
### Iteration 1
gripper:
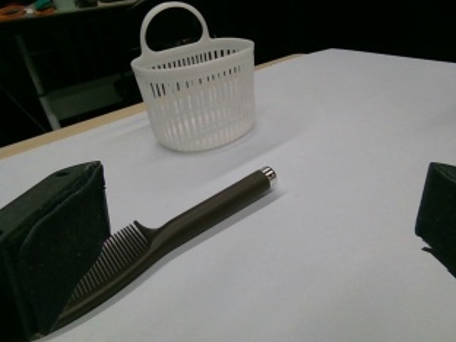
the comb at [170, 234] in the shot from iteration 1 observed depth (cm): 22

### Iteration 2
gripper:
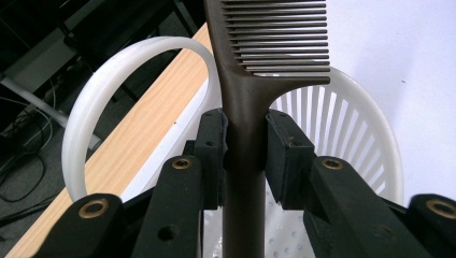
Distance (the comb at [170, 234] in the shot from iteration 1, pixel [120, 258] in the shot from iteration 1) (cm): 4
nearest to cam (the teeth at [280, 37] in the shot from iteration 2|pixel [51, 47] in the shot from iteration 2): teeth at [280, 37] in the shot from iteration 2
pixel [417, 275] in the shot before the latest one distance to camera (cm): 19
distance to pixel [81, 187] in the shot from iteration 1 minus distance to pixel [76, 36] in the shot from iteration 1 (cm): -142
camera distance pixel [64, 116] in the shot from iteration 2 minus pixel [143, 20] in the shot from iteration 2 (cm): 39
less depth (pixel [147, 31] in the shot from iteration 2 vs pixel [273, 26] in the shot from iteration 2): pixel [273, 26] in the shot from iteration 2
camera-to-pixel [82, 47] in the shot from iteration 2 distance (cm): 85
